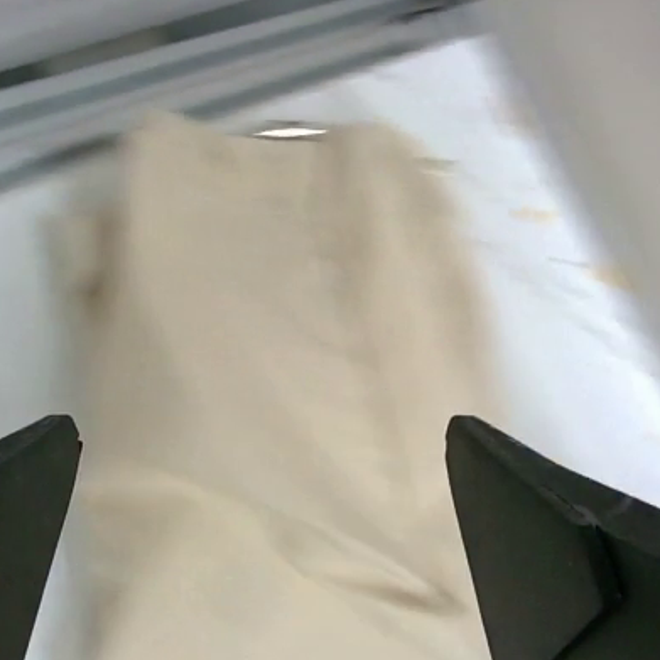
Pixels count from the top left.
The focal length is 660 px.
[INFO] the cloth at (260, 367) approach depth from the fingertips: 4.3 inches
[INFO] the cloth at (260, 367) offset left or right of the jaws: left by 0.4 inches
